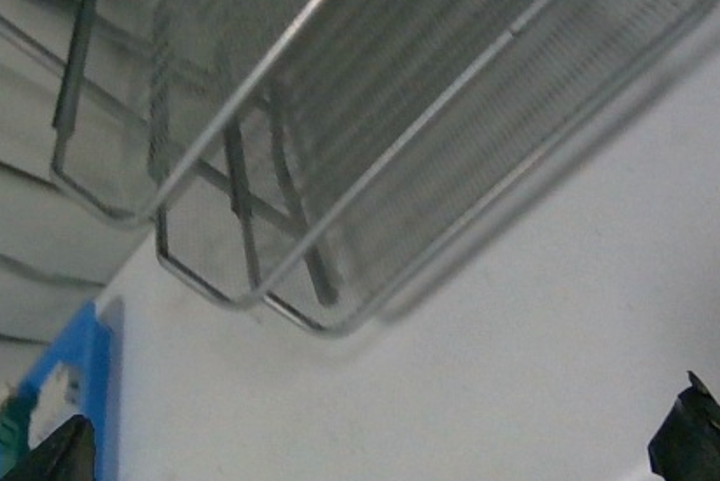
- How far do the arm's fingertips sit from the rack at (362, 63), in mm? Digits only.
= 447
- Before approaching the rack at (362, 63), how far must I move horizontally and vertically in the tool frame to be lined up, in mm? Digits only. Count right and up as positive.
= [41, -61]
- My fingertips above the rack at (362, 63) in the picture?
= no
